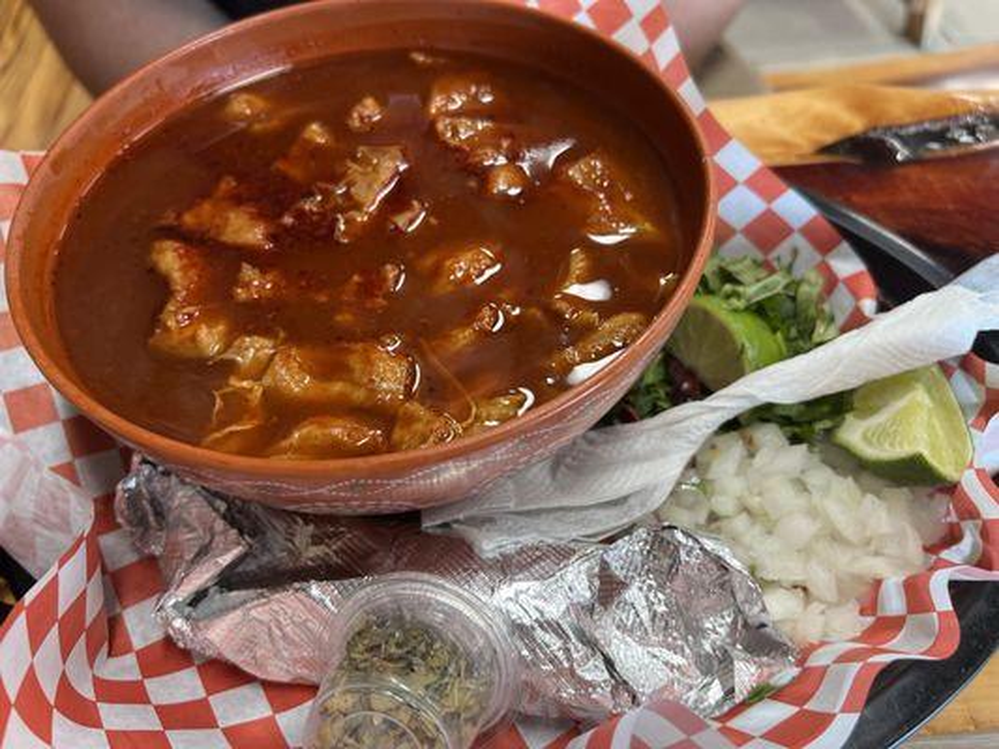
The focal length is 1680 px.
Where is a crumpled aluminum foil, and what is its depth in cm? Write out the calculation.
Position in the image: (538, 590)
Opposite edges: (134, 540), (791, 646)
Span in pixels = sqrt((791 - 134)^2 + (646 - 540)^2) = 665 px
Actual span ≈ 20.5 cm
Depth = focal length * actual span / span in pixels = 1680 * 20.5 / 665 = 51.8 cm
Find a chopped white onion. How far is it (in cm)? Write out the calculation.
Position in the image: (805, 525)
Opposite edges: (688, 472), (917, 570)
Span in pixels = sqrt((917 - 688)^2 + (570 - 472)^2) = 249 px
Actual span ≈ 8.1 cm
Depth = focal length * actual span / span in pixels = 1680 * 8.1 / 249 = 54.7 cm
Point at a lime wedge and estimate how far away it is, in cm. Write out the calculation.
Position in the image: (908, 429)
Opposite edges: (853, 411), (969, 450)
Span in pixels = sqrt((969 - 853)^2 + (450 - 411)^2) = 122 px
Actual span ≈ 4.0 cm
Depth = focal length * actual span / span in pixels = 1680 * 4.0 / 122 = 55.1 cm
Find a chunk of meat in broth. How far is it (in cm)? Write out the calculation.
Position in the image: (340, 377)
Opposite edges: (265, 375), (415, 379)
Span in pixels = sqrt((415 - 265)^2 + (379 - 375)^2) = 150 px
Actual span ≈ 4.3 cm
Depth = focal length * actual span / span in pixels = 1680 * 4.3 / 150 = 48.2 cm
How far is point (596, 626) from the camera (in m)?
0.51
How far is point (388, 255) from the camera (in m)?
0.51
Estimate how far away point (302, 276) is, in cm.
50.8
